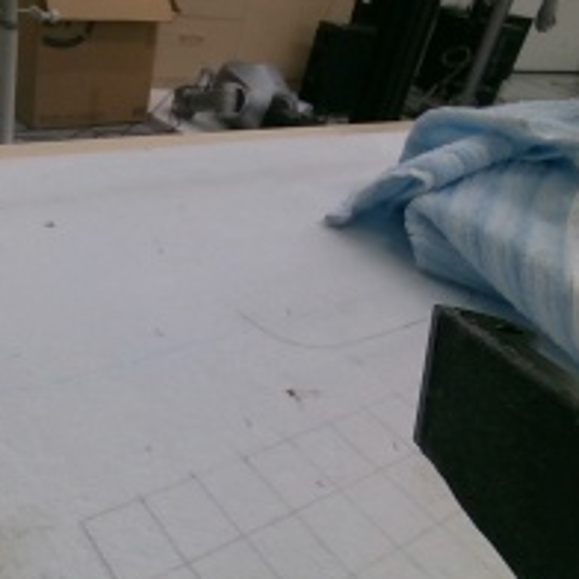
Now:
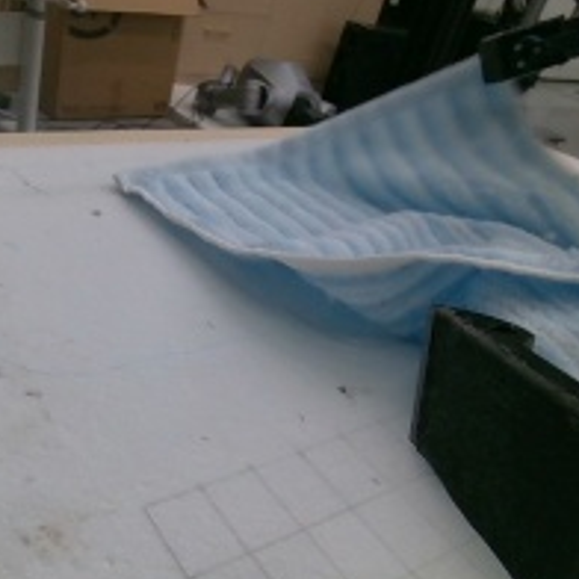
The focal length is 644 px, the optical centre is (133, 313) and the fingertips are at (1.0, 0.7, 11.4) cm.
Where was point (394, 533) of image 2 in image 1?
[336, 536]
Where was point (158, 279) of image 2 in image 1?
[110, 290]
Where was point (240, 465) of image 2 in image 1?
[183, 474]
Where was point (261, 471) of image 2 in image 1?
[203, 479]
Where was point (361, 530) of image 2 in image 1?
[304, 534]
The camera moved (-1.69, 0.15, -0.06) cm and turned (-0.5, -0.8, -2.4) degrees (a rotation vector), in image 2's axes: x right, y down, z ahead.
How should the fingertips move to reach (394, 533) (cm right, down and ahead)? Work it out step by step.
In image 1: (336, 536)
Lens distortion: small
Corrected for the turn = (336, 536) rotated by (0.5, 0.8, 2.4) degrees = (336, 539)
Shift in x = 336 - 394 = -58 px
Pixels from centre = 336 - 133 = 203 px
Depth = (focal length × move right - pixels from centre × move ahead) / shift = (644 × (-1.69) - 203 × (-0.06)) / (-58) = (-1088.36 - (-12.18)) / (-58) = -1076.18 / (-58) = 18.6 cm
Right of the camera = (x - centre x) × depth / focal length = (394 - 133) × 18.6 / 644 = 7.5 cm
Down from the camera = (y - centre y) × depth / focal length = (533 - 313) × 18.6 / 644 = 6.4 cm
Offset = (right, down, depth) - fingertips = (7.5, 6.4, 18.6) - (1.0, 0.7, 11.4) = (6.5, 5.7, 7.2) cm
Between the fingers? no
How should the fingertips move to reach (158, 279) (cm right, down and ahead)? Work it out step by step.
In image 1: (110, 290)
Lens distortion: small
Corrected for the turn = (110, 290) rotated by (0.5, 0.8, 2.4) degrees = (120, 284)
Shift in x = 120 - 158 = -38 px
Pixels from centre = 120 - 133 = -13 px
Depth = (focal length × move right - pixels from centre × move ahead) / shift = (644 × (-1.69) - (-13) × (-0.06)) / (-38) = (-1088.36 - 0.78) / (-38) = -1089.14 / (-38) = 28.7 cm
Right of the camera = (x - centre x) × depth / focal length = (158 - 133) × 28.7 / 644 = 1.1 cm
Down from the camera = (y - centre y) × depth / focal length = (279 - 313) × 28.7 / 644 = -1.5 cm
Offset = (right, down, depth) - fingertips = (1.1, -1.5, 28.7) - (1.0, 0.7, 11.4) = (0.1, -2.2, 17.3) cm
Between the fingers? no
